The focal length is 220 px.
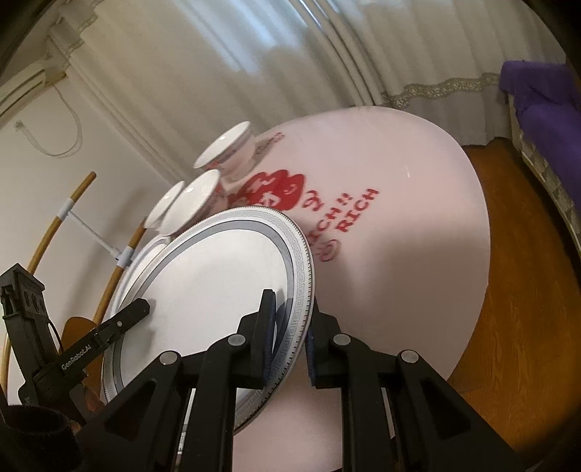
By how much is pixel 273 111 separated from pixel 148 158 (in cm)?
93.1

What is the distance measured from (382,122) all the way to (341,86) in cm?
77.3

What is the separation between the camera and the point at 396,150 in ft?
0.657

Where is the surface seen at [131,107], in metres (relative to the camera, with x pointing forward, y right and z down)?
(0.949, -0.946, -0.814)

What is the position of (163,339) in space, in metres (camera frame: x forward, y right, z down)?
(0.161, -0.106, 0.086)

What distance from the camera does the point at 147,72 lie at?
0.777 m

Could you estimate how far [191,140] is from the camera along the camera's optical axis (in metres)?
1.156

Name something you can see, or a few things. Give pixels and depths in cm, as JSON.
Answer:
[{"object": "round pink table", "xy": [399, 225], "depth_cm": 15.1}]

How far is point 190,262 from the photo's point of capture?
199 mm

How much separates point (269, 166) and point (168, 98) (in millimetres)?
1078

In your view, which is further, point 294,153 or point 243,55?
point 243,55

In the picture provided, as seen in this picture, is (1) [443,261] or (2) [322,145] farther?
(2) [322,145]

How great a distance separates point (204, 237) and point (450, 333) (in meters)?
0.205

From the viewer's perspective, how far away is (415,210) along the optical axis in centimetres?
14.9

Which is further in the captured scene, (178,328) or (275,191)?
(275,191)

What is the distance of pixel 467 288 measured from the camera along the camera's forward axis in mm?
97

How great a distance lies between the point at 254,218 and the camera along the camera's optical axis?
172mm

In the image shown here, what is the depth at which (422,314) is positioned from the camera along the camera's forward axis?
0.106 m
